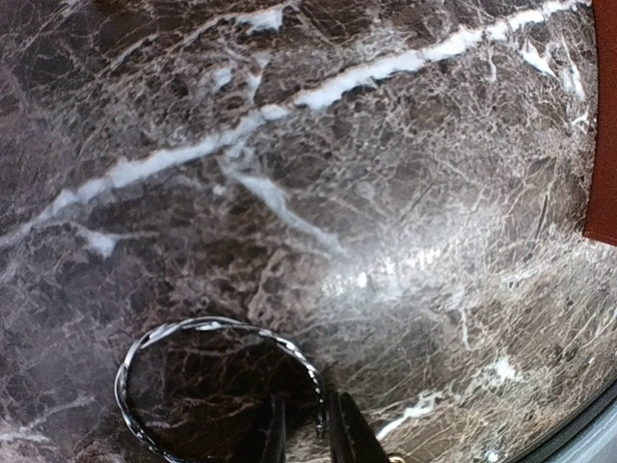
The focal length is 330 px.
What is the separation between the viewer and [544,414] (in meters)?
0.131

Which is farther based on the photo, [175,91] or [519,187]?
[519,187]

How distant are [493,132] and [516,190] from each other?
0.022 meters

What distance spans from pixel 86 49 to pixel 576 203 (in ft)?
0.582

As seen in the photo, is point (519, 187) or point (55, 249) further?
point (519, 187)

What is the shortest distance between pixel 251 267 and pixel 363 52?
64 mm

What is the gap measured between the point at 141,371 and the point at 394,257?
8.1 cm

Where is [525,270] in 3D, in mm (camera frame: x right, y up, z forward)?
(84, -14, 103)

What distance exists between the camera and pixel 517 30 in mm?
84

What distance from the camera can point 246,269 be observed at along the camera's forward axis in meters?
0.084

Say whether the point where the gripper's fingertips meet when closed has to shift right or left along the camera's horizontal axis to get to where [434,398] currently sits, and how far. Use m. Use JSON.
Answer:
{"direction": "right", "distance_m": 0.048}

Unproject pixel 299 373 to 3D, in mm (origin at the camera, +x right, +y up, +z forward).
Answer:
(0, -42, 93)

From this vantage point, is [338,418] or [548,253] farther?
[548,253]

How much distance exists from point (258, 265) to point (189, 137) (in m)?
0.036

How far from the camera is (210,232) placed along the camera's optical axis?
8.0 cm

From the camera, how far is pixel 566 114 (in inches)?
3.72

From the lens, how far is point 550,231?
102mm

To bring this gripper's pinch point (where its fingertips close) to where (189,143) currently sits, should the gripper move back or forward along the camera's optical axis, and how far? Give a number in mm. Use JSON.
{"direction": "back", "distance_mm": 18}

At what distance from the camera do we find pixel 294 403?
0.095 metres

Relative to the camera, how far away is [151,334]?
8.2 cm

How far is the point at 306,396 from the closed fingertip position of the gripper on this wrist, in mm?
4

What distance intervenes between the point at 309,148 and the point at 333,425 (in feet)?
0.228

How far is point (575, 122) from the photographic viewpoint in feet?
0.315

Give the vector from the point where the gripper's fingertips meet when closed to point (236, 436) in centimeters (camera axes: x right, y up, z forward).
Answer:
(-2.3, -1.3, 0.2)

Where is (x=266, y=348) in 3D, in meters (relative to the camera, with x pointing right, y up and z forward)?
(-0.009, -0.033, 0.089)
